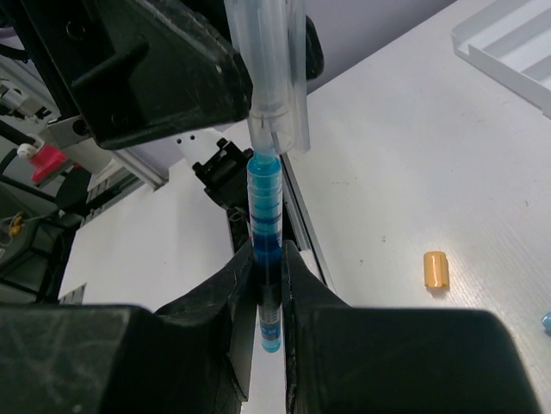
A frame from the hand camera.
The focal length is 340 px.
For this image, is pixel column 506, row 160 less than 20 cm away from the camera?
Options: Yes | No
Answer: No
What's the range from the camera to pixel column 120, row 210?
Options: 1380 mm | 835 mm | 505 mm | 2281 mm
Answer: 835 mm
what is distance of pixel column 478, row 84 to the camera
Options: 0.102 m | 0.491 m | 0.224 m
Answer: 0.491 m
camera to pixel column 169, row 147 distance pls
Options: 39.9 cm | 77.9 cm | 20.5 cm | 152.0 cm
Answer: 77.9 cm
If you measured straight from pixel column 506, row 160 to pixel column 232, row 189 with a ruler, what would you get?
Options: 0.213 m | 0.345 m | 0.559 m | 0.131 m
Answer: 0.345 m
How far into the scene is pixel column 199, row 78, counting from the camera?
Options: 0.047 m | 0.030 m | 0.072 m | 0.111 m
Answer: 0.072 m
